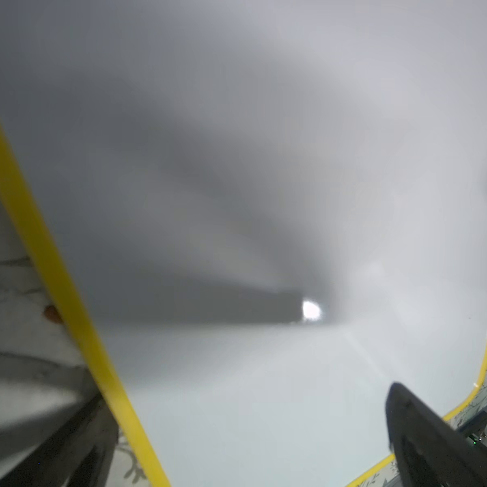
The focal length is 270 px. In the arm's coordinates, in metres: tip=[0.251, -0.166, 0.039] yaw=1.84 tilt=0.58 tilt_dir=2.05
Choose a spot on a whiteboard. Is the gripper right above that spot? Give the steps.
Whiteboard: at (271, 158)
Where the gripper would land: (230, 369)
Error right in the image ≈ 0.012 m
Error up in the image ≈ 0.074 m
Image right, in the arm's axes = (cos(yaw), sin(yaw)) = (cos(1.84), sin(1.84)) = (-0.266, 0.964)
Image up, in the arm's axes = (-sin(yaw), cos(yaw)) = (-0.964, -0.266)
Move = error right × image right + error up × image up = 0.012 × (-0.266, 0.964) + 0.074 × (-0.964, -0.266) = (-0.075, -0.008) m
Target = tip + move = (0.251, -0.166) + (-0.075, -0.008) = (0.176, -0.174) m
Distance to move = √((-0.075)² + (-0.008)²) = 0.075 m
Lined up (within 0.02 m)? 0.075 ≥ 0.02, so no
